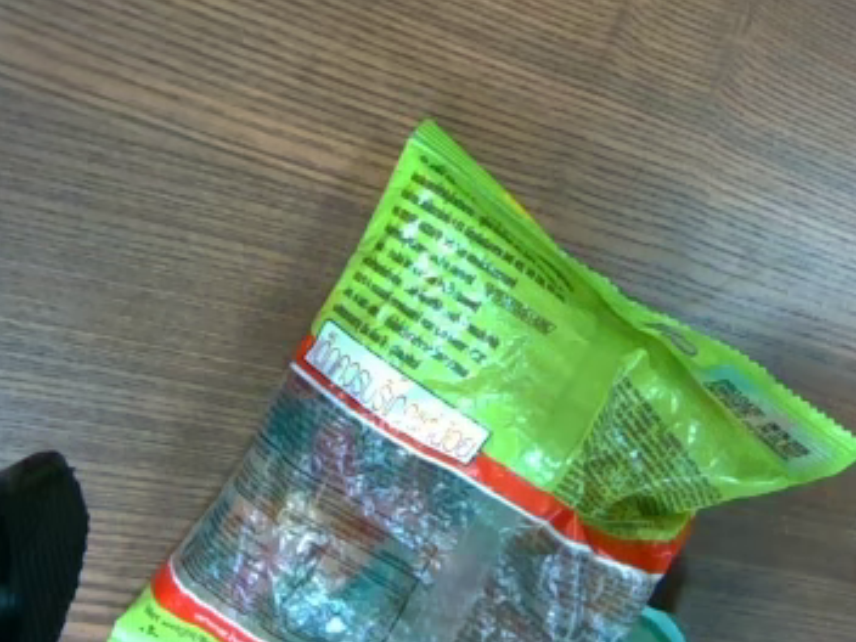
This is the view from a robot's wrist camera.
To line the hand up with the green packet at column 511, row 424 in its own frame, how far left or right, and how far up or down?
9 millimeters to the right, then 57 millimeters down.

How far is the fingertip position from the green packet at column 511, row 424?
97 millimeters.

